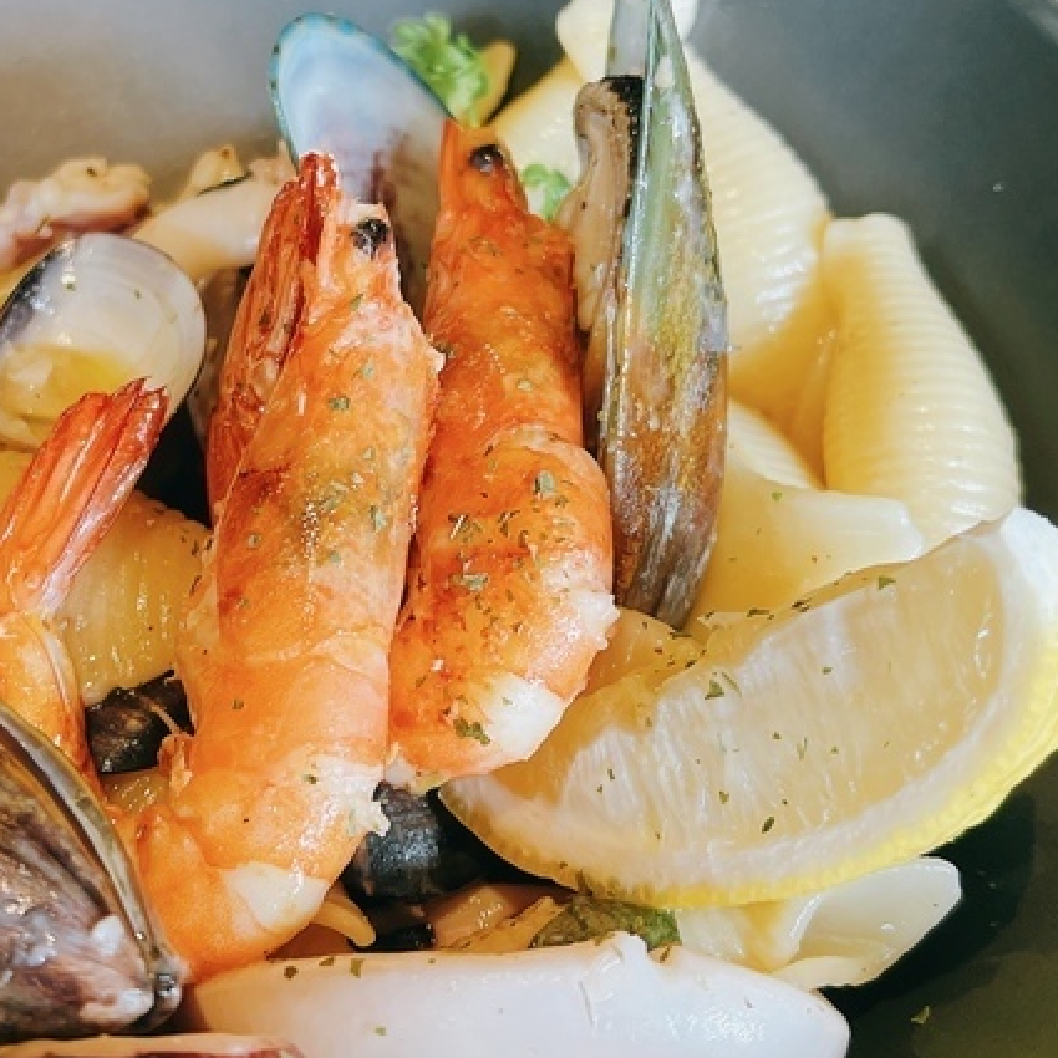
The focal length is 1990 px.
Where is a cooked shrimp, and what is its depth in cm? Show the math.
Position in the image: (250, 591)
Edges: (175, 949), (327, 163)
Size in pixels = √((327 − 175)² + (949 − 163)²) = 801 px
True size ≈ 8.6 cm
Depth = focal length × true size / size in pixels = 1990 × 8.6 / 801 = 21.4 cm
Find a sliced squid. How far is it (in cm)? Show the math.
Position in the image: (541, 1026)
Edges: (200, 1006), (842, 1041)
Size in pixels = √((842 − 200)² + (1041 − 1006)²) = 643 px
True size ≈ 6.1 cm
Depth = focal length × true size / size in pixels = 1990 × 6.1 / 643 = 18.9 cm
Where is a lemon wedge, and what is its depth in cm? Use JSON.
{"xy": [807, 730], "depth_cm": 20.3}
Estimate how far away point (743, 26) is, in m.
0.312
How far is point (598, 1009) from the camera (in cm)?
18.7
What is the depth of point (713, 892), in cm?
20.2
